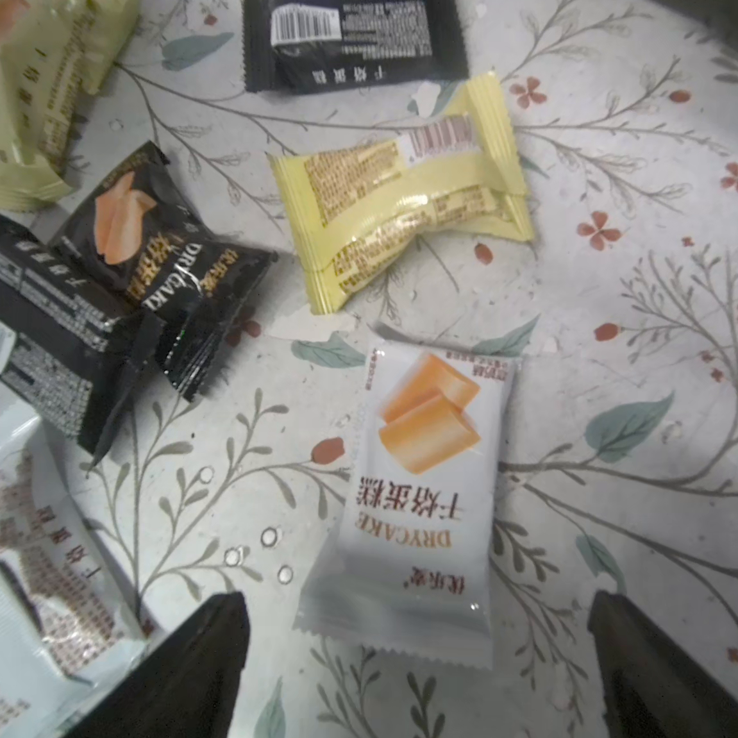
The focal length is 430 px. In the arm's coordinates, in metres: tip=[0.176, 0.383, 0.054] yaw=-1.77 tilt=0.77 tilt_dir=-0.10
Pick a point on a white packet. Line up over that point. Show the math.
White packet: pixel (394, 591)
Spot straight below the gripper: (428, 601)
Gap right in the image ≈ -0.010 m
Gap up in the image ≈ 0.002 m
Image right, in the arm's axes = (cos(yaw), sin(yaw)) = (cos(-1.77), sin(-1.77)) = (-0.198, -0.980)
Image up, in the arm's axes = (-sin(yaw), cos(yaw)) = (0.980, -0.198)
Move = gap right · image right + gap up · image up = -0.010 · (-0.198, -0.980) + 0.002 · (0.980, -0.198) = (0.004, 0.009) m
Target = tip + move = (0.176, 0.383) + (0.004, 0.009) = (0.180, 0.392) m
Length of the move = √(0.004² + 0.009²) = 0.010 m
Lined up before moving (within 0.02 m)? 0.010 < 0.02, so yes
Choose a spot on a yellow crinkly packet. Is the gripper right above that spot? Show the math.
Yellow crinkly packet: pixel (441, 177)
Spot straight below the gripper: (428, 601)
Gap right in the image ≈ 0.006 m
Gap up in the image ≈ 0.112 m
Image right, in the arm's axes = (cos(yaw), sin(yaw)) = (cos(-1.77), sin(-1.77)) = (-0.198, -0.980)
Image up, in the arm's axes = (-sin(yaw), cos(yaw)) = (0.980, -0.198)
Move = gap right · image right + gap up · image up = 0.006 · (-0.198, -0.980) + 0.112 · (0.980, -0.198) = (0.109, -0.028) m
Target = tip + move = (0.176, 0.383) + (0.109, -0.028) = (0.285, 0.355) m
Length of the move = √(0.109² + (-0.028)²) = 0.113 m
Lined up (within 0.02 m)? 0.113 ≥ 0.02, so no
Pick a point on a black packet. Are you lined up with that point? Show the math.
Black packet: pixel (321, 46)
Spot straight below the gripper: (428, 601)
Gap right in the image ≈ -0.040 m
Gap up in the image ≈ 0.181 m
Image right, in the arm's axes = (cos(yaw), sin(yaw)) = (cos(-1.77), sin(-1.77)) = (-0.198, -0.980)
Image up, in the arm's axes = (-sin(yaw), cos(yaw)) = (0.980, -0.198)
Move = gap right · image right + gap up · image up = -0.040 · (-0.198, -0.980) + 0.181 · (0.980, -0.198) = (0.185, 0.003) m
Target = tip + move = (0.176, 0.383) + (0.185, 0.003) = (0.361, 0.386) m
Length of the move = √(0.185² + 0.003²) = 0.185 m
Lined up (within 0.02 m)? 0.185 ≥ 0.02, so no
